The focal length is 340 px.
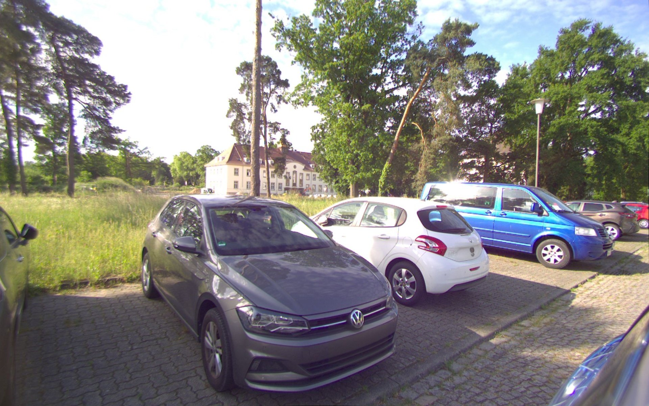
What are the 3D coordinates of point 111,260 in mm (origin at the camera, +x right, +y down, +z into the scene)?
(-3513, 989, 5654)

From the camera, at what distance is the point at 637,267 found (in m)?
8.36

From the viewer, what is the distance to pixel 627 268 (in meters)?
7.99

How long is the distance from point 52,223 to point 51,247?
2.85 meters

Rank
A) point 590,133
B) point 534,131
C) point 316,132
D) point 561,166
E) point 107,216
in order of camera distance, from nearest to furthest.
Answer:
point 107,216 → point 590,133 → point 561,166 → point 534,131 → point 316,132

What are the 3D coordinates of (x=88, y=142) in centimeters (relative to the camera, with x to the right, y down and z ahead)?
(-2723, -636, 3945)

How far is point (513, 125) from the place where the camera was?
4377 cm

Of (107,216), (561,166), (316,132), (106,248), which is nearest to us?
(106,248)

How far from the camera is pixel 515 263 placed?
7948 mm

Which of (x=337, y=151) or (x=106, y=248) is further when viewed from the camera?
(x=337, y=151)

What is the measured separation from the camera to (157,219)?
4.73 metres

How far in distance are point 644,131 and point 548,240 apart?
50195 millimetres

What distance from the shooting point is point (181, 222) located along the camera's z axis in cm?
383

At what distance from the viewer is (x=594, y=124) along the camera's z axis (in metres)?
42.9

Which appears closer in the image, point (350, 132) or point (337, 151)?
point (350, 132)

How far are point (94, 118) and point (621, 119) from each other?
6661 centimetres

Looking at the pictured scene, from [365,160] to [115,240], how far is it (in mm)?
41389

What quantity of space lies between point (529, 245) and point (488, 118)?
45.8 meters

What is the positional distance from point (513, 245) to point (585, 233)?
1.48 m

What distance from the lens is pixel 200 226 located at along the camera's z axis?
13.5 ft

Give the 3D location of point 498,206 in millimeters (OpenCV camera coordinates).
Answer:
(4725, 181, 8884)

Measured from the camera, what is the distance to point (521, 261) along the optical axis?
830 centimetres

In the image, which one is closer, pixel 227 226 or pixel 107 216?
pixel 227 226
